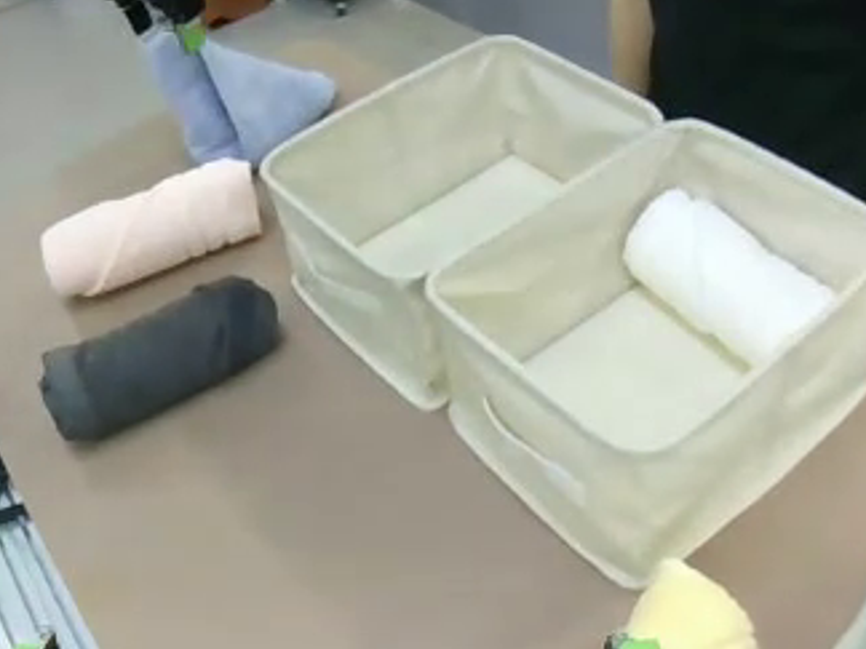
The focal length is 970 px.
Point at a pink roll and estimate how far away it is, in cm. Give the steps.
Position in the image: (102, 249)
Edges: (138, 194), (166, 269)
Size in pixels = sqrt((166 - 138)^2 + (269 - 194)^2) = 80 px
True size: about 7.8 cm
Depth = focal length * true size / size in pixels = 970 * 7.8 / 80 = 94.6 cm
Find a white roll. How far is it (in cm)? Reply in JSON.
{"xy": [701, 263], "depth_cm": 69.4}
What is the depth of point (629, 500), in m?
0.556
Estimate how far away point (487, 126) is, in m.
0.907
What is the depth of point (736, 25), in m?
0.722
